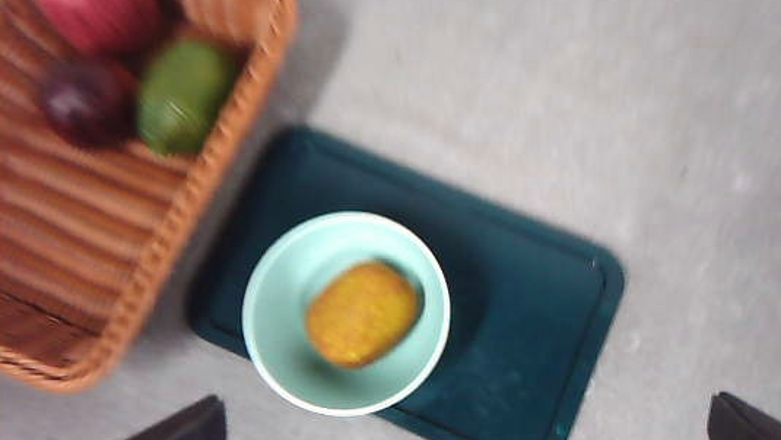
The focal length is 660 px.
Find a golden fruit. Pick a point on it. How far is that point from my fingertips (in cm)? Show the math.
Where the fingertips would meet: at (472, 415), depth ~ 12.3 cm
Golden fruit: at (364, 313), depth ~ 39.9 cm
Ahead = object depth - fingertip depth = 39.9 - 12.3 = 27.6 cm
Right of the fingertips ~ -6.4 cm
Down from the fingertips ~ 0.5 cm
Distance = sqrt(ahead**2 + right**2 + down**2) = sqrt(27.6**2 + (-6.4)**2 + 0.5**2) = 28.3 cm
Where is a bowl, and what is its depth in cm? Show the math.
Pixel: (278, 348)
Edge pixels: (241, 313), (450, 313)
Apparent size = 450 - 241 = 209 px
Real size ~ 12.2 cm
Distance from the camera = focal length * real size / apparent size = 660 * 12.2 / 209 = 38.5 cm
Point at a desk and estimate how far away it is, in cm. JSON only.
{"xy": [718, 100], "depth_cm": 48.3}
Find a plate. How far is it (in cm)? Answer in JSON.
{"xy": [536, 332], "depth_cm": 43.9}
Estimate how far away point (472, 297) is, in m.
0.45
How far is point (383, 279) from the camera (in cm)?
40.6
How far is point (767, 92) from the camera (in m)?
0.48
